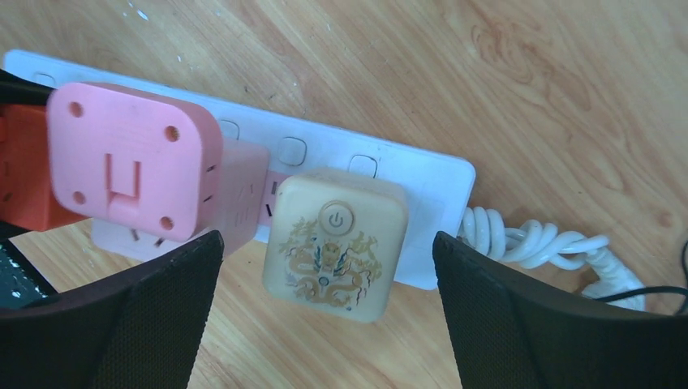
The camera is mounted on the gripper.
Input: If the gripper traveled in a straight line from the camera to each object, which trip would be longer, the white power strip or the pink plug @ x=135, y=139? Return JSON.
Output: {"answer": "the white power strip"}
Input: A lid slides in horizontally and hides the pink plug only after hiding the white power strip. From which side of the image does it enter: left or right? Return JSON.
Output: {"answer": "right"}
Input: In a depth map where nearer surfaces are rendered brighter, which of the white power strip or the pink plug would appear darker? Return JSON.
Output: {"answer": "the white power strip"}
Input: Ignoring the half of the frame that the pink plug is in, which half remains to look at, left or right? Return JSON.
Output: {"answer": "right"}
